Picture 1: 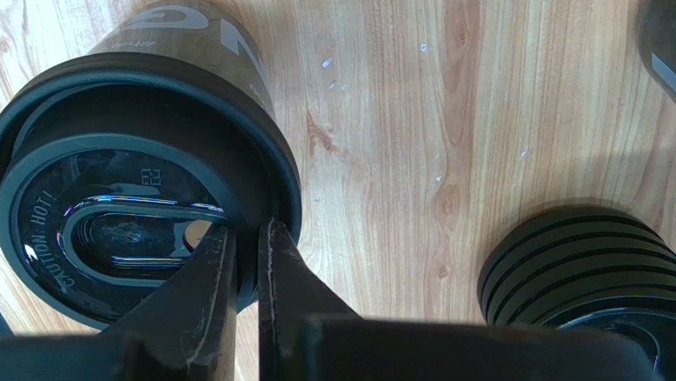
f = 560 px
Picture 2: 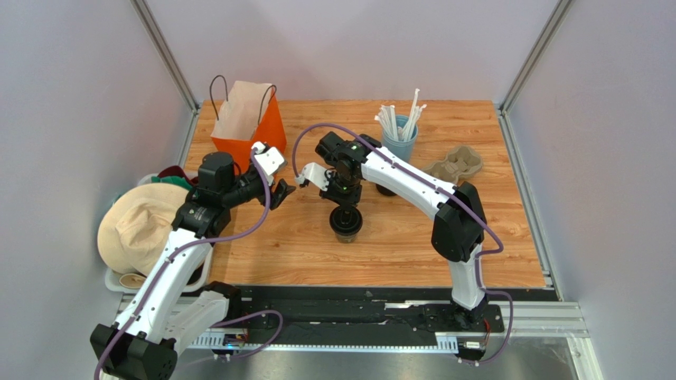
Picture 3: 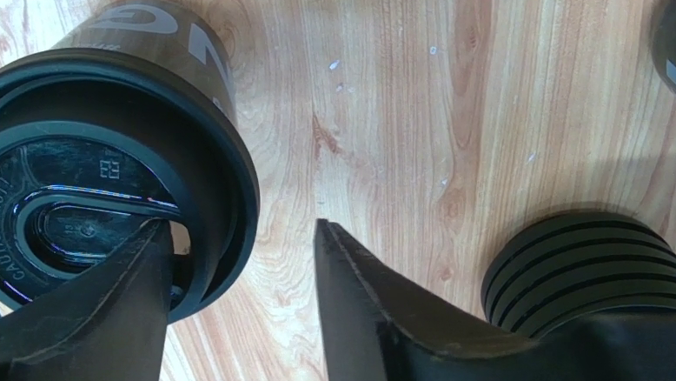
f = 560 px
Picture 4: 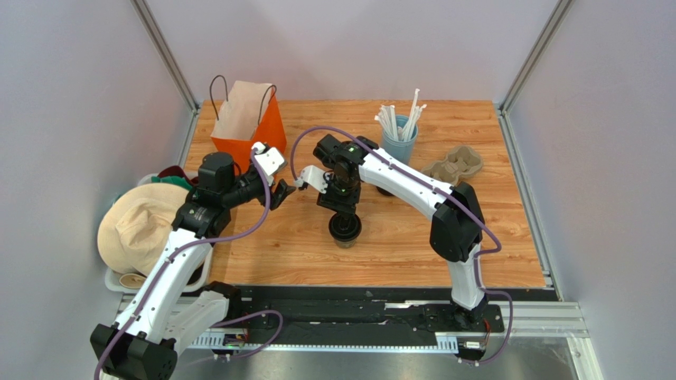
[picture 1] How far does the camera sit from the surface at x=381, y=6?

approximately 228 mm

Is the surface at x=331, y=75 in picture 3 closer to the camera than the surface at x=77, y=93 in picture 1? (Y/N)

N

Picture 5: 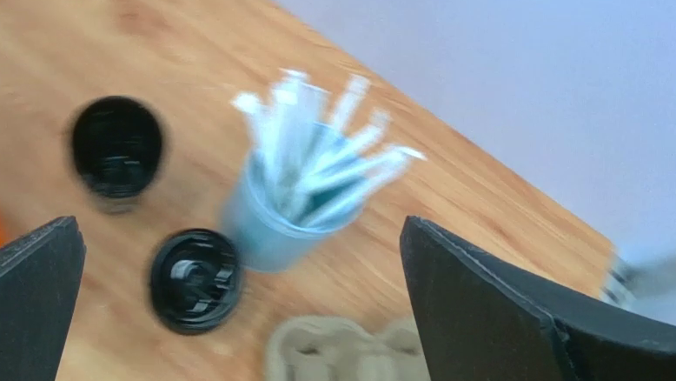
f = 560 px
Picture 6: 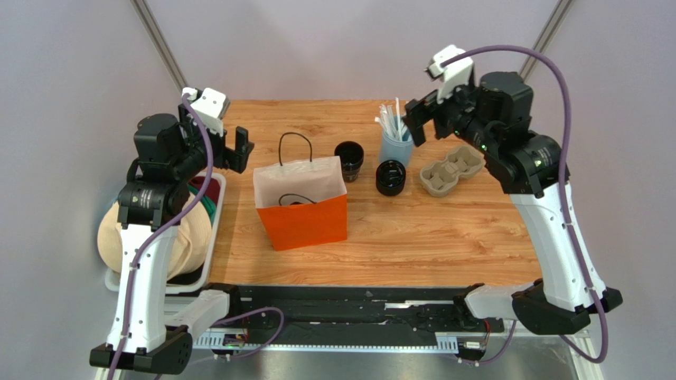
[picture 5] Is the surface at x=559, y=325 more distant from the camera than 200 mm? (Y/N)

N

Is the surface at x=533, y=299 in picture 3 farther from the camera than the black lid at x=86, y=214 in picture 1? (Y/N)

Y

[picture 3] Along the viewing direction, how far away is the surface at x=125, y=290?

approximately 92 mm

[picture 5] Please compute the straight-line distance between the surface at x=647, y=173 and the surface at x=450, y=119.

approximately 224 mm

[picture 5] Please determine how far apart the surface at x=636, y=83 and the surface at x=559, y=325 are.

approximately 602 mm

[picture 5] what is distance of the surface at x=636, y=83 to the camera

approximately 611 mm

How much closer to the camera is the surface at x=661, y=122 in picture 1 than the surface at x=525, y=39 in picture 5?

350 mm

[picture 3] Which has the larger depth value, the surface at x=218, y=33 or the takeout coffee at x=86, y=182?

the surface at x=218, y=33

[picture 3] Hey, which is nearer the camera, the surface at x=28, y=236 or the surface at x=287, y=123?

the surface at x=28, y=236

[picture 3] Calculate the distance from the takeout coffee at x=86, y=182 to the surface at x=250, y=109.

approximately 126 mm

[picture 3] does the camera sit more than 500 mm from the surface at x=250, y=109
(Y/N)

N

